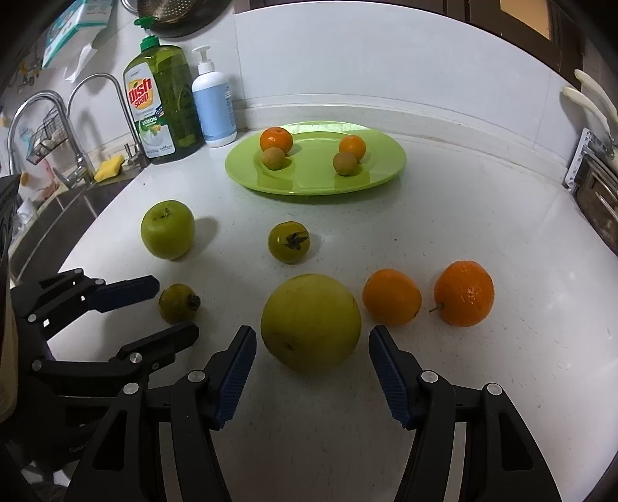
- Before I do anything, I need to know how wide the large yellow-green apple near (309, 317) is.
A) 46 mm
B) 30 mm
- A
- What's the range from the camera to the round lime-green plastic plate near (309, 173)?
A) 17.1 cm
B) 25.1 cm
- B
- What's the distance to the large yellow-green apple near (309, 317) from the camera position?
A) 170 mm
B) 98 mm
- B
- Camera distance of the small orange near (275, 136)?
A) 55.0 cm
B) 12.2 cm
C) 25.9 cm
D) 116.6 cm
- C
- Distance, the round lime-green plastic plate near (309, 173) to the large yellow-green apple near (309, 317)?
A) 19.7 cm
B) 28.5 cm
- A
